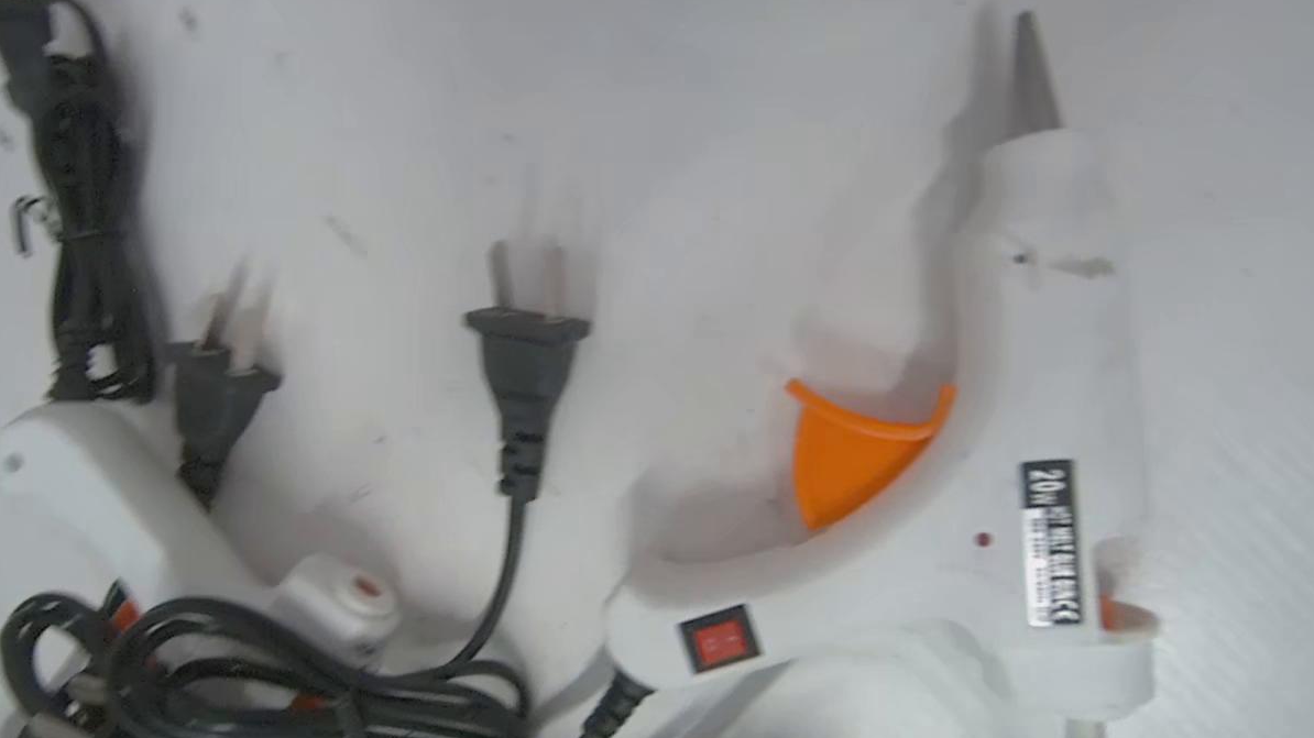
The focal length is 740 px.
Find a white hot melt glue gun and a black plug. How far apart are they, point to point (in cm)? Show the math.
White hot melt glue gun: pixel (995, 541), depth: about 13.8 cm
Black plug: pixel (217, 372), depth: about 19.5 cm
Offset in the image plane: about 17.4 cm
Depth offset = 19.5 - 13.8 = 5.7 cm
Straight-line distance = sqrt(offset in the image plane^2 + depth offset^2) = sqrt(17.4^2 + 5.7^2) = 18.3 cm
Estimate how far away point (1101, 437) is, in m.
0.13
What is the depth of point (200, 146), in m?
0.21
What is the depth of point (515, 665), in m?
0.19
